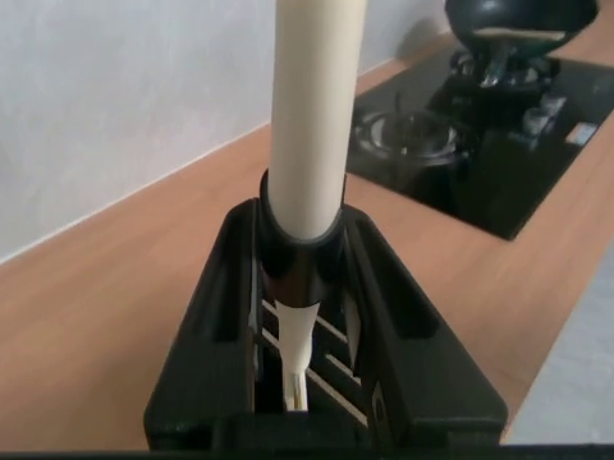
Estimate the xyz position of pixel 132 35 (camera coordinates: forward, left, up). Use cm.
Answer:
(54.5, 23.9, 26.7)

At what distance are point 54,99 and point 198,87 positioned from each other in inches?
9.35

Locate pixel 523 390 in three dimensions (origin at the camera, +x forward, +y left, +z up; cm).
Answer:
(41.7, -20.8, -15.6)

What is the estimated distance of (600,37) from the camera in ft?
3.33

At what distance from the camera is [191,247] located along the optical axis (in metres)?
0.55

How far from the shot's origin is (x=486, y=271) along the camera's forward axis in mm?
531

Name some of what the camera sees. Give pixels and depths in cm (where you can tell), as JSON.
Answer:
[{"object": "blade", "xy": [296, 364]}, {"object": "pan", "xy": [518, 19], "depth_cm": 86.2}, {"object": "knife handle", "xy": [315, 104]}]

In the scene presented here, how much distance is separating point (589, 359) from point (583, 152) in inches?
37.07

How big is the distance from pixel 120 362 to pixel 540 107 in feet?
2.56

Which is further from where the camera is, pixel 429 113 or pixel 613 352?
pixel 613 352

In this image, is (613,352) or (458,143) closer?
(458,143)

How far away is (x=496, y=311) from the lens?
19.19 inches

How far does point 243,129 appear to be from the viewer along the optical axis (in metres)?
0.81

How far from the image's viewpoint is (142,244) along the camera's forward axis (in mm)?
545

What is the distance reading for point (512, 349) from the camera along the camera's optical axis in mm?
454

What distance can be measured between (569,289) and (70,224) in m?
0.66

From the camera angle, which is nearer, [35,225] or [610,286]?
[35,225]

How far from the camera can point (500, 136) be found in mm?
729
